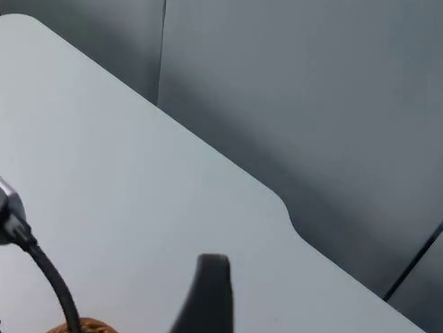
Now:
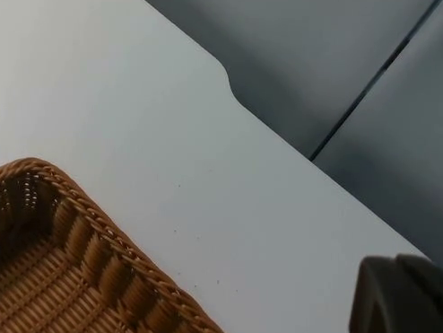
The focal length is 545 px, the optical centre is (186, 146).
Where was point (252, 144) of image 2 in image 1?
[321, 287]
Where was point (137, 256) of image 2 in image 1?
out of view
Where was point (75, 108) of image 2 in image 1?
[129, 253]
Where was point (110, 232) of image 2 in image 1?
out of view
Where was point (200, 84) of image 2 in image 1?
[258, 221]
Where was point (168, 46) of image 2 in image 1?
[222, 181]
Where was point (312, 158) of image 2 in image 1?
[387, 297]
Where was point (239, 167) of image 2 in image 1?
[310, 314]
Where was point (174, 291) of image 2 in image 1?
out of view
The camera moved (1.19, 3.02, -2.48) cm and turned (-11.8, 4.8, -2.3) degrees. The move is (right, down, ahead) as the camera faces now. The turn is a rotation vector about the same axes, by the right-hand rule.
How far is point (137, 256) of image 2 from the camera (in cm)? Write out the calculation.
Same point in image 1: out of view, so can't triangulate
Depth by eye ~ 43.6 cm
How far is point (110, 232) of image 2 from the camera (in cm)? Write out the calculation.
Same point in image 1: out of view, so can't triangulate
Depth by eye ~ 44.3 cm
